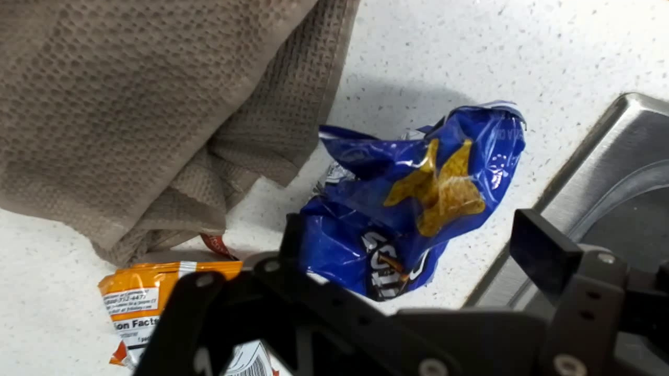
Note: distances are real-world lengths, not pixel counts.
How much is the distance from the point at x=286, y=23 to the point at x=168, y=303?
approximately 12 centimeters

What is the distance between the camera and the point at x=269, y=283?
approximately 11 centimeters

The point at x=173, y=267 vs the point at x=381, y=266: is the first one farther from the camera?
yes

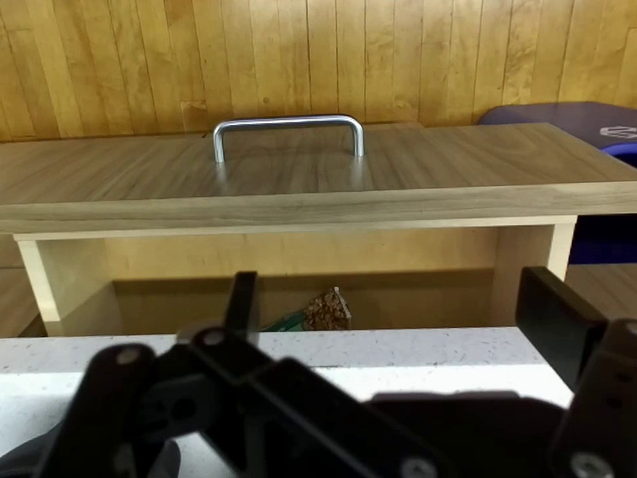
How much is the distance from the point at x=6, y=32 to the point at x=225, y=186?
approximately 103 centimeters

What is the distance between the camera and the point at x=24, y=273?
approximately 47 centimeters

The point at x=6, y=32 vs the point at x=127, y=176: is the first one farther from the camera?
yes

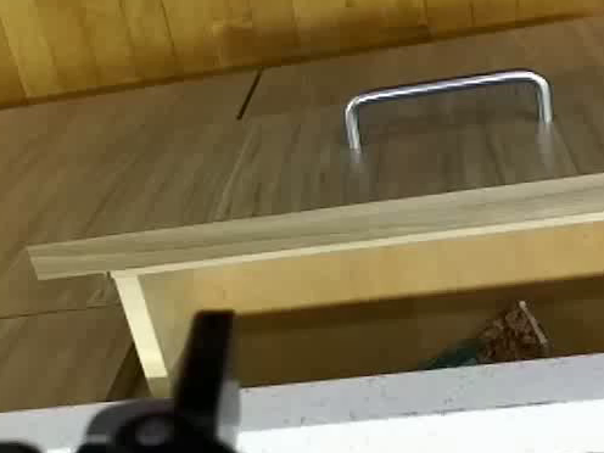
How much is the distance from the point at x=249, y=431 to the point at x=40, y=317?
approximately 27 centimeters

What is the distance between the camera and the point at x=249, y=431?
approximately 44 centimeters

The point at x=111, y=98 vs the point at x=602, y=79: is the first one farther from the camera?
yes

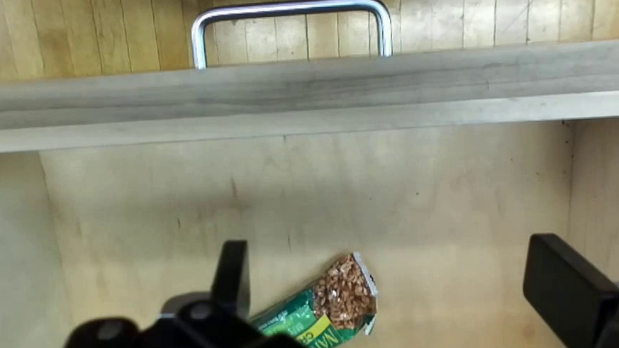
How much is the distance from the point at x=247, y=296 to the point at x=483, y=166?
approximately 22 centimeters

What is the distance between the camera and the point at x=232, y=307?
approximately 12 centimeters

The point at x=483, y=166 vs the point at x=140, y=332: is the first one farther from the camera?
yes

